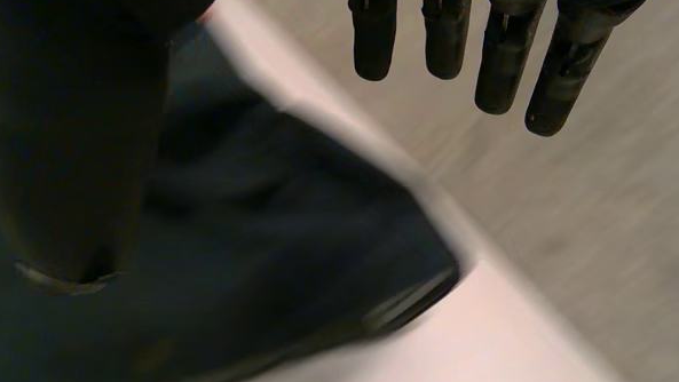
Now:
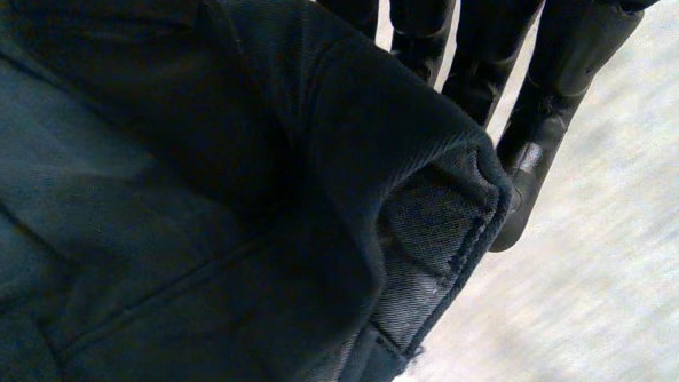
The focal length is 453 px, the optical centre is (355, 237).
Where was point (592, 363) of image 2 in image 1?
out of view
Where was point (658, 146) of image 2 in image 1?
out of view
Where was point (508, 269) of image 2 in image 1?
[678, 192]
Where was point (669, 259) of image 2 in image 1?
out of view
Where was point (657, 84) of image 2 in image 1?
out of view
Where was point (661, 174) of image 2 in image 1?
out of view
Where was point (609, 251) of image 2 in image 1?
out of view
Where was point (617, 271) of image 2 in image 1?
out of view
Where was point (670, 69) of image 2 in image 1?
out of view
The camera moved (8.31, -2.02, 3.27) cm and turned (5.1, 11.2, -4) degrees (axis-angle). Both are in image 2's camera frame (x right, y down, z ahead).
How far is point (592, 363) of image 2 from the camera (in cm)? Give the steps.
Same point in image 1: out of view, so can't triangulate
Depth by eye ≈ 54.0 cm
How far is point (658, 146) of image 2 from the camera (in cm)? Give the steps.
Same point in image 1: out of view, so can't triangulate
Depth by eye ≈ 50.0 cm
